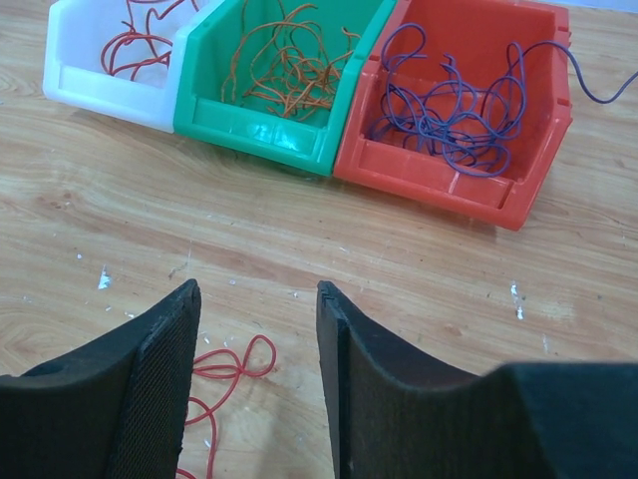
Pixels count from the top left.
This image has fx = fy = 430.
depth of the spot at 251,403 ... 22.1 cm
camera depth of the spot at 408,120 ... 32.7 cm
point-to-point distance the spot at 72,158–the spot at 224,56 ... 14.4 cm
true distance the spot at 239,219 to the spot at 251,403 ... 12.5 cm
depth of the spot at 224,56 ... 31.9 cm
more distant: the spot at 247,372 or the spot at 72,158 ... the spot at 72,158
